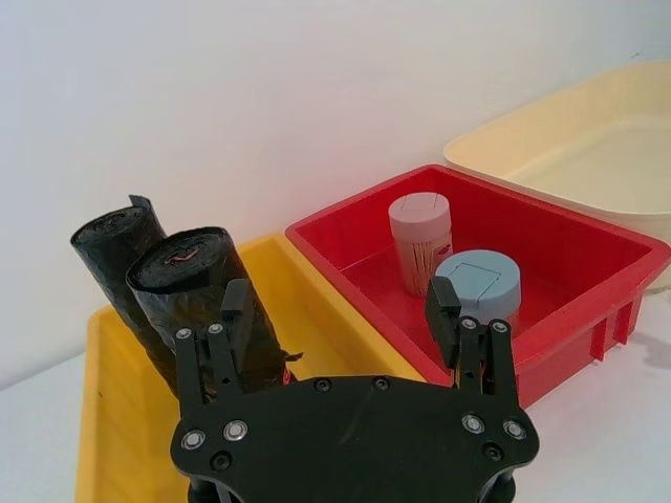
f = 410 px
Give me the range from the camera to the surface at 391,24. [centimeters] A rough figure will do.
44 centimeters
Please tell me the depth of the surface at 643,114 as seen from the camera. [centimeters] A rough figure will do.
58 centimeters
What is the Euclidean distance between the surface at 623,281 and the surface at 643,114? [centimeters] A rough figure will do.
46 centimeters
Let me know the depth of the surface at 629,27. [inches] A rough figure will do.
24 inches
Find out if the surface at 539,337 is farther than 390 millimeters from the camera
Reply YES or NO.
NO
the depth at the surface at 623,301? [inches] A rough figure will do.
10 inches
